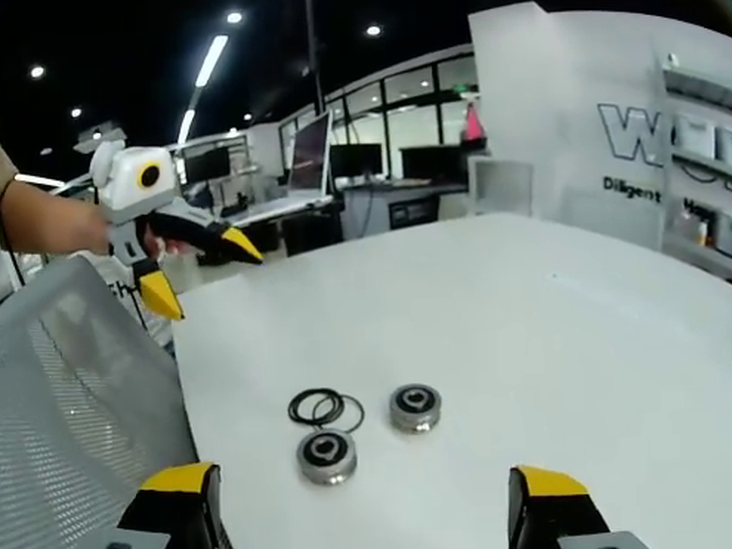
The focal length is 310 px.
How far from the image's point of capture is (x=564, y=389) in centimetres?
24.2

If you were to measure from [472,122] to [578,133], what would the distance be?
869 mm

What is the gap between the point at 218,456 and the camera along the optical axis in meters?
0.200

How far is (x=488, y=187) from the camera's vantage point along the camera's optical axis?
1748 mm

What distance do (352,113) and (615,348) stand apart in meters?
4.565

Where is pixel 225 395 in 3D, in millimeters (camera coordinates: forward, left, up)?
(274, 142, -118)

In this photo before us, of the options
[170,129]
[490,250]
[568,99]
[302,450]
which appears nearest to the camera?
[302,450]

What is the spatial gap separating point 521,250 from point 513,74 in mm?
2146

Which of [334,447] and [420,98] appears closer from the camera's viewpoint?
[334,447]

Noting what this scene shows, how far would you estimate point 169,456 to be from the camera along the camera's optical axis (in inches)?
7.92

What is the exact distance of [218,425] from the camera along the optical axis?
23.4 centimetres

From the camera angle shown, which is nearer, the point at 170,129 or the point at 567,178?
the point at 567,178

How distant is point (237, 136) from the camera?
4391 millimetres

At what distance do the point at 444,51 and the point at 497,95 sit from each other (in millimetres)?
1156

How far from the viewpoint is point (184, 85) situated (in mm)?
2809

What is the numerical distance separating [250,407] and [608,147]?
2.641 metres

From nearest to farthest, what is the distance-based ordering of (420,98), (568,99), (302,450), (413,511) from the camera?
(413,511), (302,450), (568,99), (420,98)

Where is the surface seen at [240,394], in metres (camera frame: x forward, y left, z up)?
(0.275, 0.125, -0.116)

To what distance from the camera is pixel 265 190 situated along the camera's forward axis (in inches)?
166.11

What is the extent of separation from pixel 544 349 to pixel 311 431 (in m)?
0.266

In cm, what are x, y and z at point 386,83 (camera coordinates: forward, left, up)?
(354.0, -26.7, 251.3)

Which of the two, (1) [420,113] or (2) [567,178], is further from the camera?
(1) [420,113]

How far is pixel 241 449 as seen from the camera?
0.209 meters
